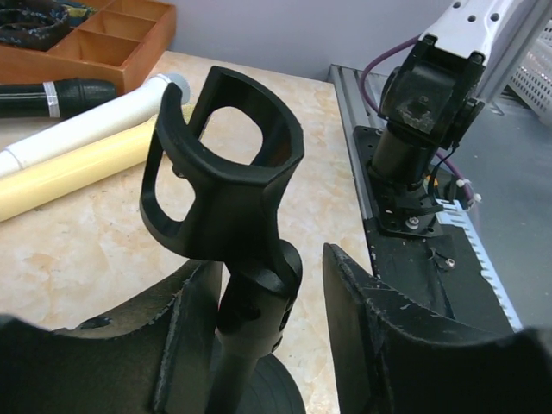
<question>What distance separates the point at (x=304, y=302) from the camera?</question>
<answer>Looks like 30.7 cm.</answer>
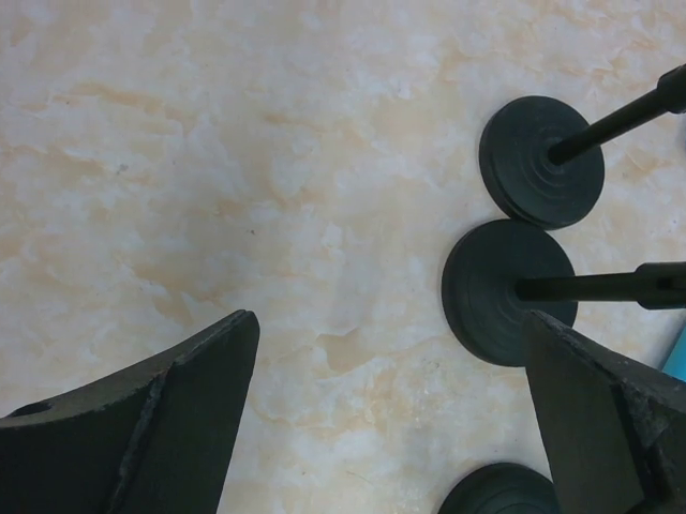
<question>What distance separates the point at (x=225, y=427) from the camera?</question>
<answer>Looks like 12.4 cm.</answer>
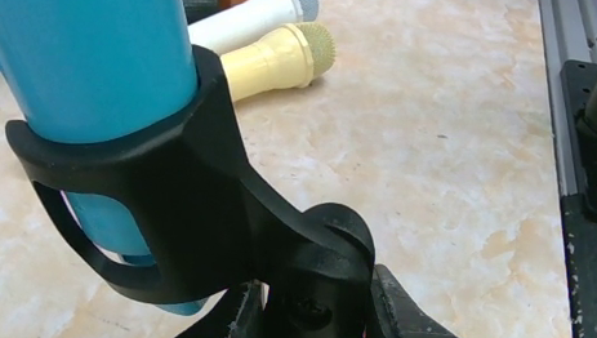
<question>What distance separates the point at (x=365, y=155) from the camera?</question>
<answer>Looks like 39.9 cm.</answer>
